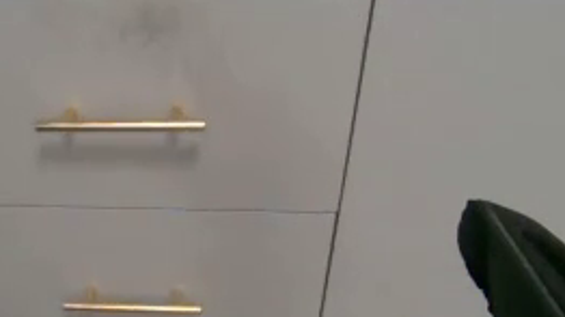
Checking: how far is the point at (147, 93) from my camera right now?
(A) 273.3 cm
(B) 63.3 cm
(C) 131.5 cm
(B) 63.3 cm
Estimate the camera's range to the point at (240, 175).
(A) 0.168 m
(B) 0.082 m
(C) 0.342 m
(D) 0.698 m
(D) 0.698 m
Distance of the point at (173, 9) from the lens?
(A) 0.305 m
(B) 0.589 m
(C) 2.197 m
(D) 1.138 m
(B) 0.589 m
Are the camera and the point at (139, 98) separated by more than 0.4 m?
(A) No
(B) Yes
(B) Yes
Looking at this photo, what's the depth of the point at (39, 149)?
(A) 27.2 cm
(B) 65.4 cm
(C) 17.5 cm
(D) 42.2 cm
(B) 65.4 cm
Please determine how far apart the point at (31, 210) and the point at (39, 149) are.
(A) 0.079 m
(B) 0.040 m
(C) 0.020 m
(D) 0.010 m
(A) 0.079 m
